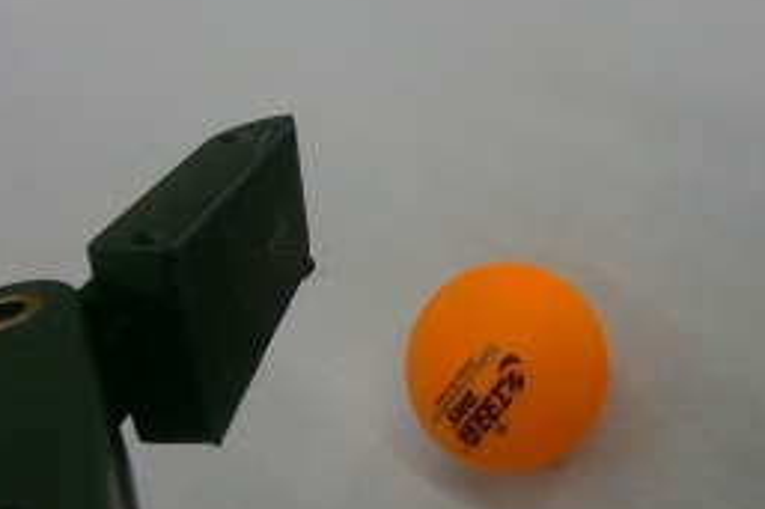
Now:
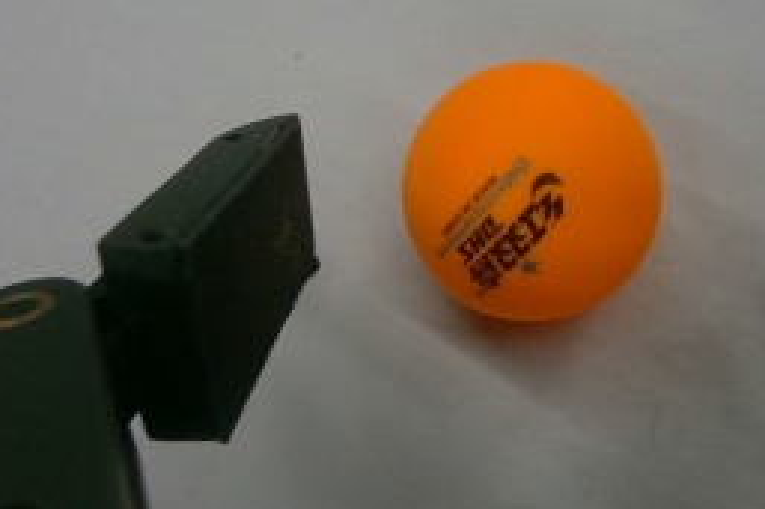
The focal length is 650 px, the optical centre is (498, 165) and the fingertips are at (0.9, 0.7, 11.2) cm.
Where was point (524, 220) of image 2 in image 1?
[495, 392]
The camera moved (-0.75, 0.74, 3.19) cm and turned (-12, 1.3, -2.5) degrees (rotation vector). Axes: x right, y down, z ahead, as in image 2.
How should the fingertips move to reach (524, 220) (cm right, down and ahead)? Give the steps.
In image 1: (495, 392)
Lens distortion: small
Corrected for the turn = (495, 392) rotated by (12, -1.3, 2.5) degrees = (474, 247)
Disparity in x = 474 - 524 = -50 px
Pixels from centre = 474 - 498 = -24 px
Depth = (focal length × move right - pixels from centre × move ahead) / disparity = (650 × (-0.75) - (-24) × 3.19) / (-50) = (-487.5 - (-76.56)) / (-50) = -410.94 / (-50) = 8.2 cm
Right of the camera = (x - centre x) × depth / focal length = (524 - 498) × 8.2 / 650 = 0.3 cm
Down from the camera = (y - centre y) × depth / focal length = (220 - 165) × 8.2 / 650 = 0.7 cm
From the fingertips = (right, down, depth) - fingertips = (0.3, 0.7, 8.2) - (0.9, 0.7, 11.2) = (-0.6, 0.0, -3.0) cm
Between the fingers? maybe
